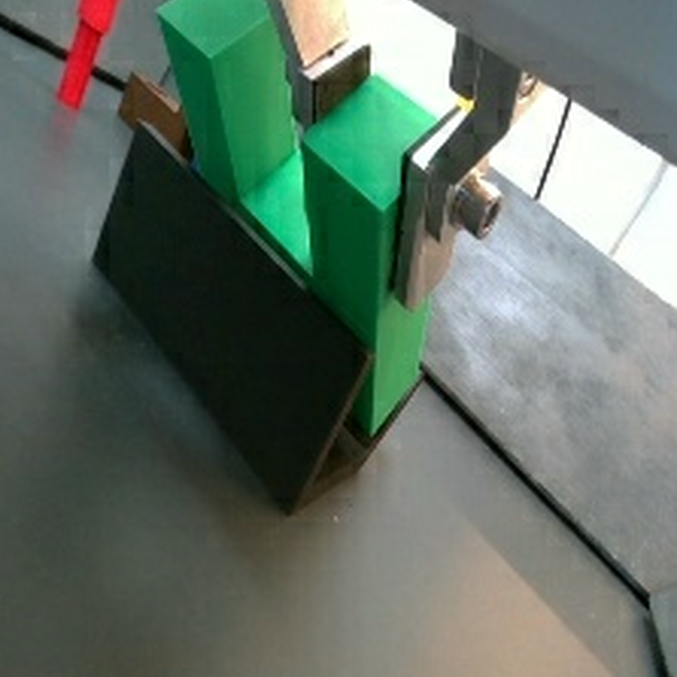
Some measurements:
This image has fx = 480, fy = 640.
Quick one: depth of the red peg at (92, 25) in centimeters? No need to be exact. Digits only. 31
How far is the point at (22, 632) to the red peg at (92, 25) in centimeters? No need to be exact. Digits only. 32
Give me the depth of the fixture at (232, 335). In centimeters, please. No need to be exact. Digits only. 17
